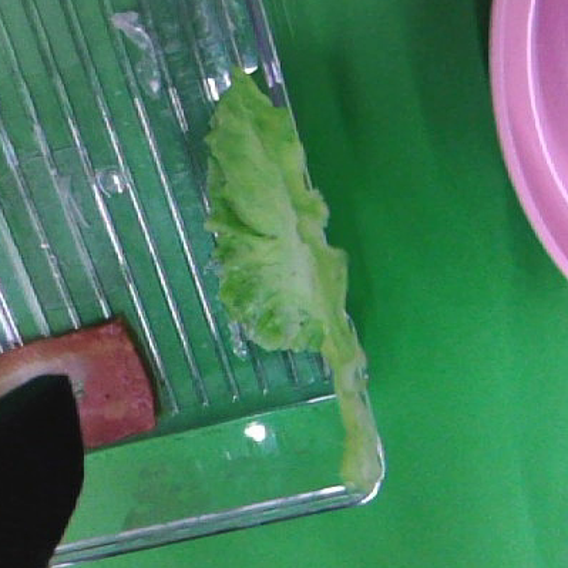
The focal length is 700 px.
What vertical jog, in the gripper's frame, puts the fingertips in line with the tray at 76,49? Move 49 millimeters up.
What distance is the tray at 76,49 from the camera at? 216 millimeters from the camera.
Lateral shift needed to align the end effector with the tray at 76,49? About 86 millimeters to the left.
